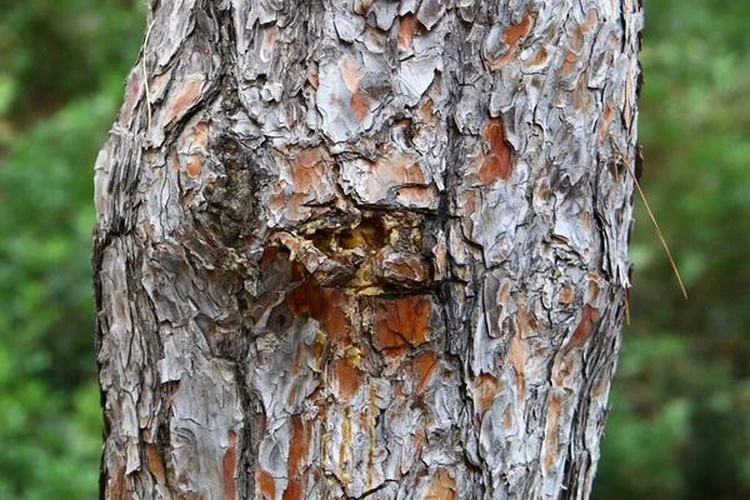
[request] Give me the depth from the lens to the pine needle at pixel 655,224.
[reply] 23.6 inches
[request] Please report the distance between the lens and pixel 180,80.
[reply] 22.5 inches
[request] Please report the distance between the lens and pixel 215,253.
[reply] 21.8 inches
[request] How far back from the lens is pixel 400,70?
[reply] 21.7 inches
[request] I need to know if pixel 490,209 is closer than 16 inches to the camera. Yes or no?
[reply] no
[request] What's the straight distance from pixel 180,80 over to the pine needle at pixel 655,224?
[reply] 8.5 inches
